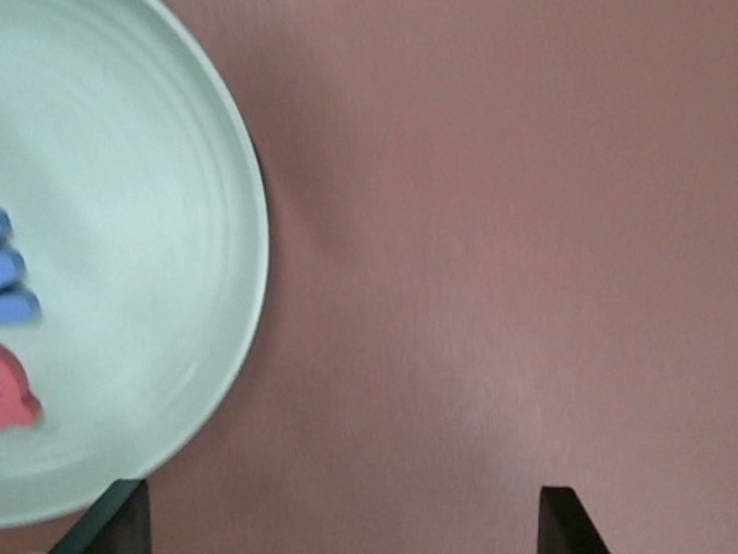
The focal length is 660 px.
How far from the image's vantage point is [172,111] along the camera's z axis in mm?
222

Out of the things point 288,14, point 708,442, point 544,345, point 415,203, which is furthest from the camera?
point 708,442

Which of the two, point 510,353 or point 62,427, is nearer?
point 62,427

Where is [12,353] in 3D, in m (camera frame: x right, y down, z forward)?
(-0.126, 0.027, 0.236)

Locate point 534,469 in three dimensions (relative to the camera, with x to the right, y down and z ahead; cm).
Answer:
(7.1, 8.2, 28.0)

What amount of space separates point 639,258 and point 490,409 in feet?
0.284

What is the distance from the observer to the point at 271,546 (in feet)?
0.897

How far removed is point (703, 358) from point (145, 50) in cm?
24.9

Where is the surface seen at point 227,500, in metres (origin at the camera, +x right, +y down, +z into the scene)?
(-0.056, 0.089, 0.266)

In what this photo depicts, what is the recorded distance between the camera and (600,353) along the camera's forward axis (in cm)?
27.1

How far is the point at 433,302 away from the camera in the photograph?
257 millimetres

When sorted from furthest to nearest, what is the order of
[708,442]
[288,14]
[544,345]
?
[708,442] → [544,345] → [288,14]

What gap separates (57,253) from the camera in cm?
23.0

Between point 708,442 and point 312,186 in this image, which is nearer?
point 312,186

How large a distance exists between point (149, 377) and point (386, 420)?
0.303 feet

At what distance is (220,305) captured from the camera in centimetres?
23.2

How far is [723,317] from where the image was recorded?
274mm

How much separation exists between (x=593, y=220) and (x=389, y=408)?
11.0 cm

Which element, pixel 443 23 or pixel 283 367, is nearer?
pixel 443 23

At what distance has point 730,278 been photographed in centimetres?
27.0

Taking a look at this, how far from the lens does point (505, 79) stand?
24.0 centimetres

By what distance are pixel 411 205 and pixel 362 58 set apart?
0.055 metres

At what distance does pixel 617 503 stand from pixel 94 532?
0.236 meters
